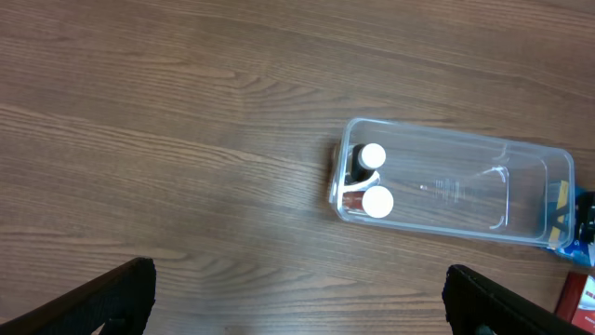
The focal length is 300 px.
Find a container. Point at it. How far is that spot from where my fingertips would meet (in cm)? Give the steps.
Where the fingertips would meet: pixel (295, 275), depth ≈ 9.5 cm
Container: pixel (471, 184), depth ≈ 49.3 cm
Forward = object depth − fingertip depth = 49.3 − 9.5 = 39.8 cm
Right of the fingertips ≈ 28.6 cm
Down from the fingertips ≈ -0.7 cm
Straight-line distance = √(forward² + right² + down²) = √(39.8² + 28.6² + (-0.7)²) = 49.0 cm
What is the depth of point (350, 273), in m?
0.455
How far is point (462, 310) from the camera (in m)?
0.085
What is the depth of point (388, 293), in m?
0.457
